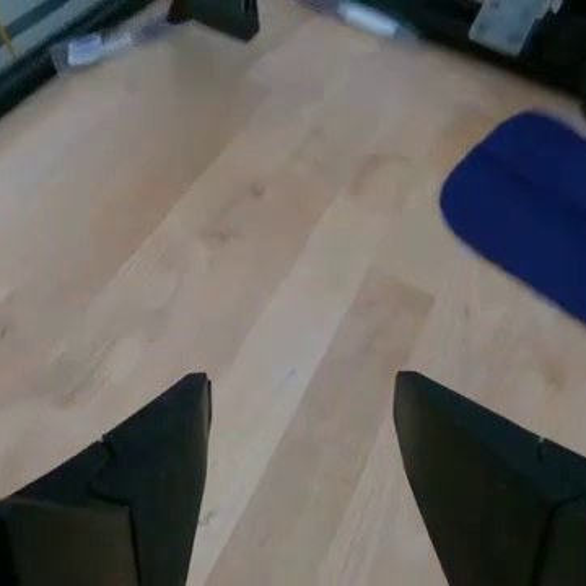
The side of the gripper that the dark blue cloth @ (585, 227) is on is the right.
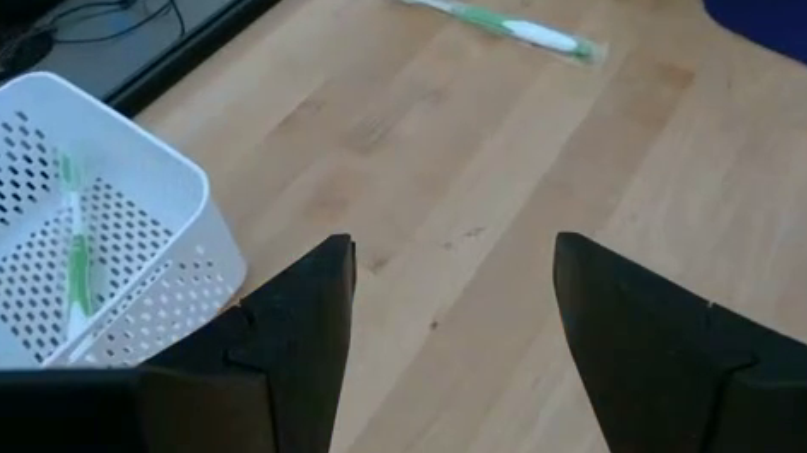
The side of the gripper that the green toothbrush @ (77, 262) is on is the left.
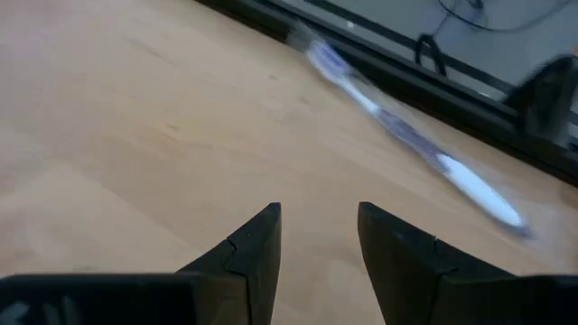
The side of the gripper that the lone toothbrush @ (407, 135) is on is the right.
